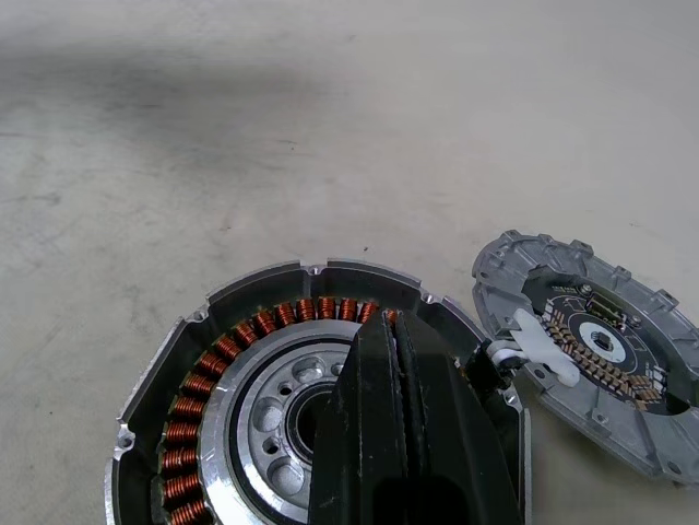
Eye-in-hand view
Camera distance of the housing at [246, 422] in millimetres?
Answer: 92
